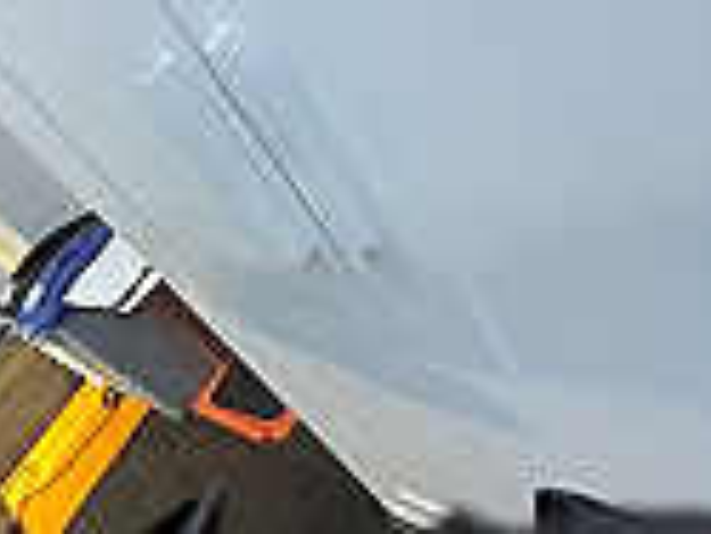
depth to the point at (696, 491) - 47 cm.
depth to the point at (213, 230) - 53 cm.
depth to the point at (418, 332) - 49 cm.
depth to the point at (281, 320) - 64 cm.
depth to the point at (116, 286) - 122 cm.
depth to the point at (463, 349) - 47 cm.
